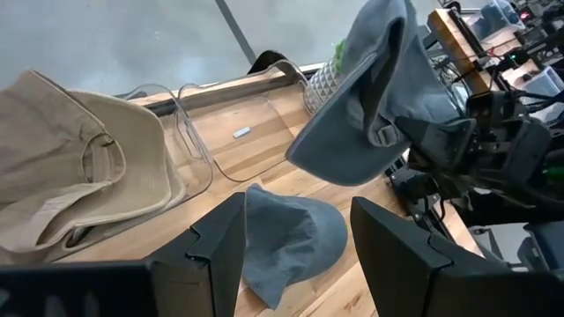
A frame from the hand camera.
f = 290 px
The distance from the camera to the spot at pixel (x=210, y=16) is 184.0cm.
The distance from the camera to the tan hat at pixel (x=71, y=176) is 35.8cm.
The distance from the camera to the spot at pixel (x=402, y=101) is 33.5cm.
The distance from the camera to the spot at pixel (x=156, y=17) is 161.7cm.
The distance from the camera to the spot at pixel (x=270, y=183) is 56.0cm.
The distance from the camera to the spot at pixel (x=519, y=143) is 26.4cm.
